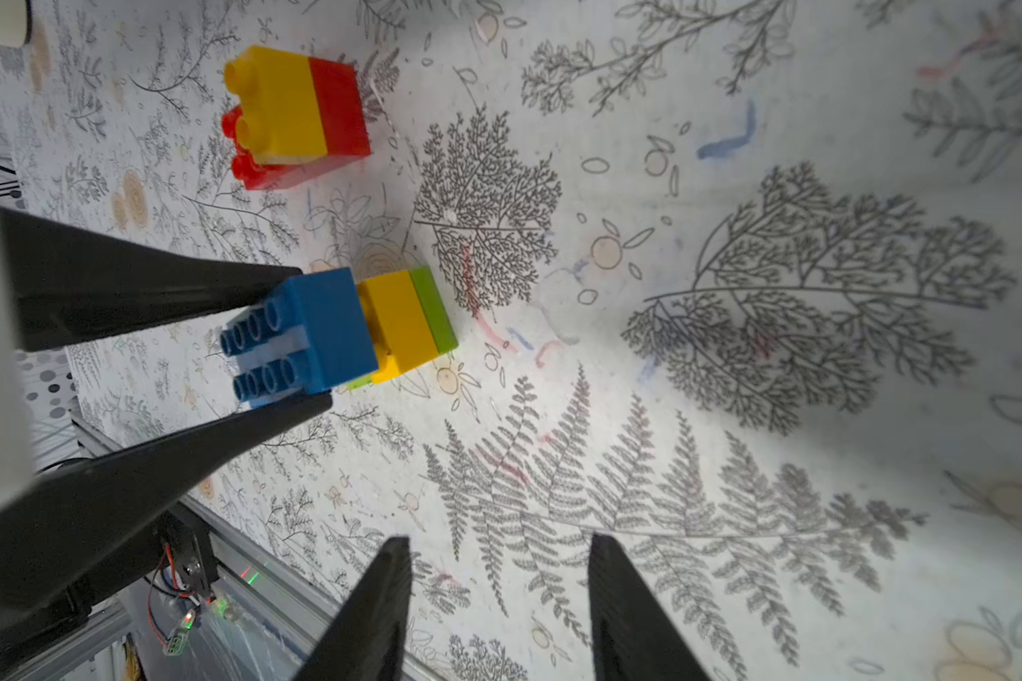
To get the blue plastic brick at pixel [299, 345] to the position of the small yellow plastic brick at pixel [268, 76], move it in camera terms 16 mm to the left, 79 mm up and 14 mm forward.
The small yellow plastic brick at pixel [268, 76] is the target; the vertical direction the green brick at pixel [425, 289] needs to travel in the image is up.
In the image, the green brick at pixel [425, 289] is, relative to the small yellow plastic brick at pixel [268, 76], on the right.
